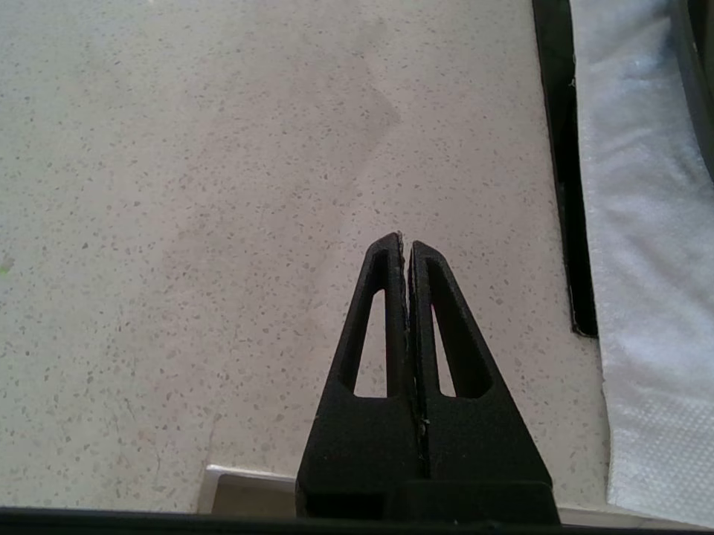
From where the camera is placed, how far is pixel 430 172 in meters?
0.39

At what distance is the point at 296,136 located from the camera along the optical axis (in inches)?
15.62

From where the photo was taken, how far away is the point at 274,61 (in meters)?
0.44

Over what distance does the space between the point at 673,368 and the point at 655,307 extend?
0.04 meters

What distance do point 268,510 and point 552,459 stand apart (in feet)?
0.54

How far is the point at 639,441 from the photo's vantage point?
0.940 ft

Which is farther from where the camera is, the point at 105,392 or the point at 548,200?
the point at 548,200

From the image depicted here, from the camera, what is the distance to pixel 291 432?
0.928 ft

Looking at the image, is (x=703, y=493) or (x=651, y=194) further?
(x=651, y=194)

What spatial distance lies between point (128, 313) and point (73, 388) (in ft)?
0.18

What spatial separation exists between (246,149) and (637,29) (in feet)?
1.22

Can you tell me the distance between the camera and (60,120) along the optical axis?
1.302 ft

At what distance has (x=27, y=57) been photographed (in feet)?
1.42

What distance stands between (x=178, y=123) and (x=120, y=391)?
0.22 metres

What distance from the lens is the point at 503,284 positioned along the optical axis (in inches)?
13.20

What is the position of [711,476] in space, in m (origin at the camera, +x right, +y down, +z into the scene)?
(0.203, 0.120, 0.276)

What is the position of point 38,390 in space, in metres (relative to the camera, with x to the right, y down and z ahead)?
(-0.193, 0.075, 0.290)

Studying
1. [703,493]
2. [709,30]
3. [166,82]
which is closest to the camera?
[703,493]

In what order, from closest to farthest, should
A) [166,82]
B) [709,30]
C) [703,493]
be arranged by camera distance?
[703,493] → [709,30] → [166,82]

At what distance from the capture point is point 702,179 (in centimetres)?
36.6

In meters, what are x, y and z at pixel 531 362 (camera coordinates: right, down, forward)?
(0.111, 0.061, 0.309)

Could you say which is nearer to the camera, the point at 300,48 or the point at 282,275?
the point at 282,275

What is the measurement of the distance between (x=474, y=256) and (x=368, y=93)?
0.598 ft
